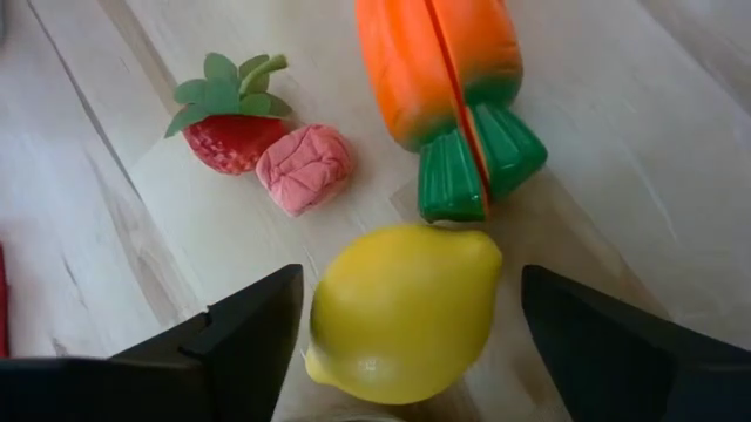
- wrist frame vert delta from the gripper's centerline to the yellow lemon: down: 1 mm
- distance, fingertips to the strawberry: 79 mm
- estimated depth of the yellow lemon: 97 mm
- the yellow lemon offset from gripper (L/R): left: 4 mm
